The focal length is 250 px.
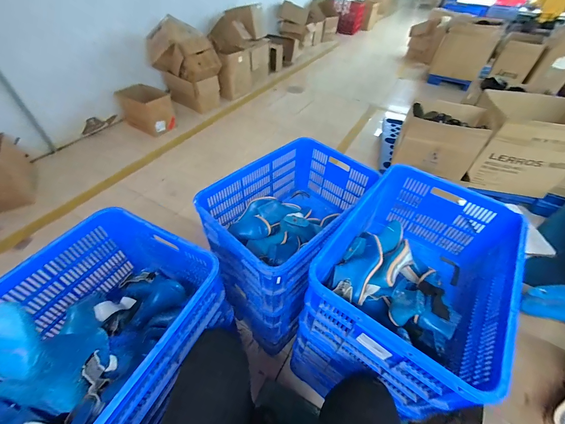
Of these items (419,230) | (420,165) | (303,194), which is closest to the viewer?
(419,230)

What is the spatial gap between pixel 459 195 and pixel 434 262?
0.961 ft

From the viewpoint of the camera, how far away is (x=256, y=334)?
1352mm

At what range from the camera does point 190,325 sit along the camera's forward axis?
595 millimetres

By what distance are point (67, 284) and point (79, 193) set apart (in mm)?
1984

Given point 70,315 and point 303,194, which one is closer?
point 70,315

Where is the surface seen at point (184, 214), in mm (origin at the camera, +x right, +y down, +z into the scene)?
(-811, 21, 2092)

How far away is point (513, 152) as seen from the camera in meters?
1.839

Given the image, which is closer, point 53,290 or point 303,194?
point 53,290

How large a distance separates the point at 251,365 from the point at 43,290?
103.7 cm

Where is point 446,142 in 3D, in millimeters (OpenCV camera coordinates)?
(1104, -464, 1672)

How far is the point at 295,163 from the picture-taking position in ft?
3.988

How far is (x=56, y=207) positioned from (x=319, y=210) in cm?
234.9

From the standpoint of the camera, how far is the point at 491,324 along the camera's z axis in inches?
22.96

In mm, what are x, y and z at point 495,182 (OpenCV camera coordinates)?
(1714, -234, 2004)

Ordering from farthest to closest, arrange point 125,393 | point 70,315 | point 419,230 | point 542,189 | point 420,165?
point 542,189, point 420,165, point 419,230, point 70,315, point 125,393

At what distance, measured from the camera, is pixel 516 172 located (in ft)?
6.315

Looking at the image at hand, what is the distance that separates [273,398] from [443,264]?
89.9 cm

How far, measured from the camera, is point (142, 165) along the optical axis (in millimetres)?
2459

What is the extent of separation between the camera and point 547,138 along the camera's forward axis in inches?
69.17

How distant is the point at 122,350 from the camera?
2.383ft

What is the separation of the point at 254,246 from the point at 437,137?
1.490m

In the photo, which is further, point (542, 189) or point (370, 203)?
point (542, 189)
